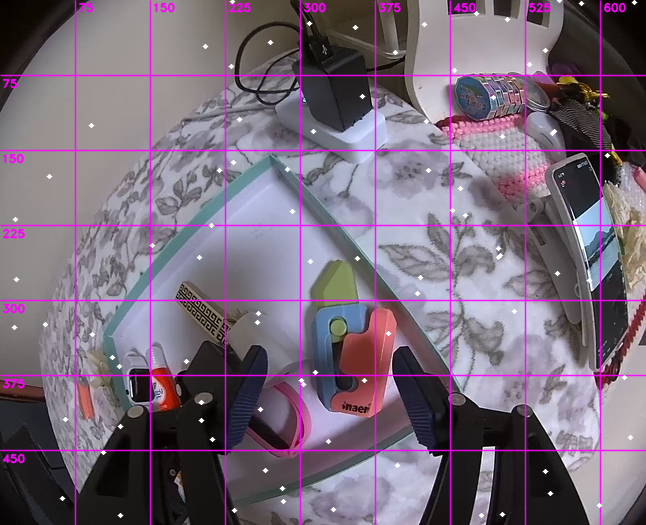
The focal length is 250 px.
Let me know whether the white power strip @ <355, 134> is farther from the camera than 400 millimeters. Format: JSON {"value": false}
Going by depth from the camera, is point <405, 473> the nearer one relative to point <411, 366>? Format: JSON {"value": false}
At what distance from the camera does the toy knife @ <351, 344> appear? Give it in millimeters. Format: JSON {"value_mm": 151}
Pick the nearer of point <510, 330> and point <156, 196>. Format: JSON {"value": "point <510, 330>"}
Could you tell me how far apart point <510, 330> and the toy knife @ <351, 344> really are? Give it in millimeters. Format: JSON {"value_mm": 120}
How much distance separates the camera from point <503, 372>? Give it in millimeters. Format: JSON {"value_mm": 139}
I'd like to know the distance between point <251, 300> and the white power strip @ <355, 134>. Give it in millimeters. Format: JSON {"value_mm": 164}
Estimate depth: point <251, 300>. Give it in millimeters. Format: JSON {"value_mm": 197}
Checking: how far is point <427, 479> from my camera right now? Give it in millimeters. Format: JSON {"value_mm": 134}
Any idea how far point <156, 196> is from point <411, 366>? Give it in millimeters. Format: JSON {"value_mm": 361}
